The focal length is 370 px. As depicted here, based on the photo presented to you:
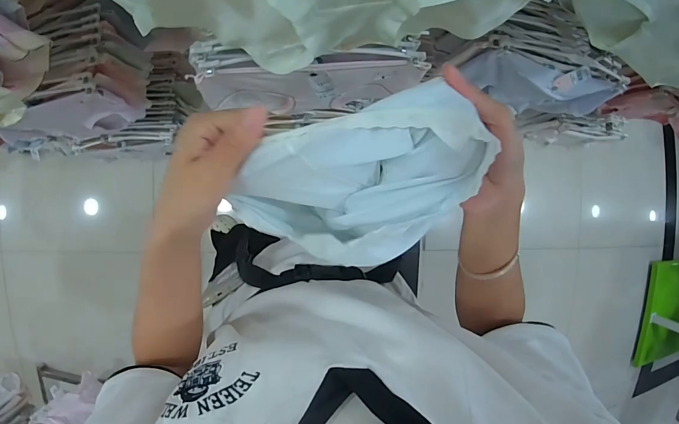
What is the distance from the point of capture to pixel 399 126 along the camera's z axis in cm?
19.7

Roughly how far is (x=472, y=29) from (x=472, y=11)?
0.083ft

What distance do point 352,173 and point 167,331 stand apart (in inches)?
7.98

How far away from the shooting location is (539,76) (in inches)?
19.04

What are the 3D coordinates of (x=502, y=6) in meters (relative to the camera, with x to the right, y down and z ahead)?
(0.123, -0.153, 0.227)

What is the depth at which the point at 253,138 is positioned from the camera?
0.195 m

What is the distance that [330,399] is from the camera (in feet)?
0.634

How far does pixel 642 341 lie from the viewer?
148.2 centimetres

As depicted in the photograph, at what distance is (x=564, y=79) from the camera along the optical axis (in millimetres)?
493

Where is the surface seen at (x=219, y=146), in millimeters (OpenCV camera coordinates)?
(-65, -37, 196)

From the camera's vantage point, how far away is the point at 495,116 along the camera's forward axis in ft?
0.672

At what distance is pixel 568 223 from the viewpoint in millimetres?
1362

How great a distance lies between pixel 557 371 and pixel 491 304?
92 millimetres

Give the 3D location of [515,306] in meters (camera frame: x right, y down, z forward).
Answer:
(0.170, 0.086, 0.319)

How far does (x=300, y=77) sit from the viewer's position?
17.71 inches
